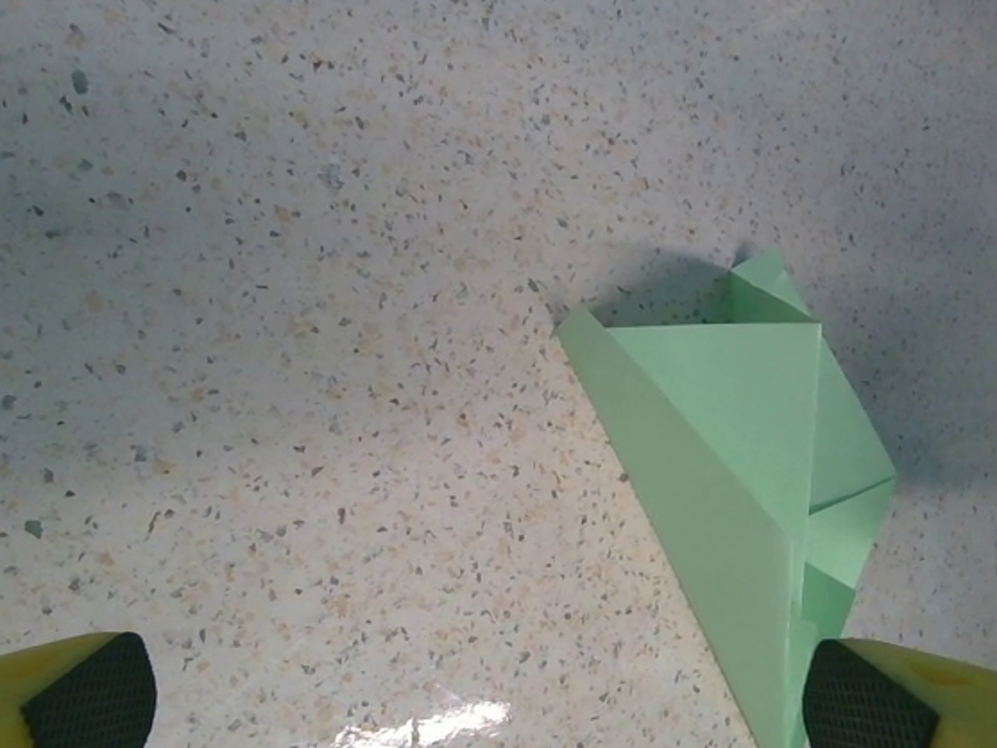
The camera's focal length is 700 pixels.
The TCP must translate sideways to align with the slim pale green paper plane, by 8 cm right.
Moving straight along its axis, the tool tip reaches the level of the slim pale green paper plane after 12 cm.
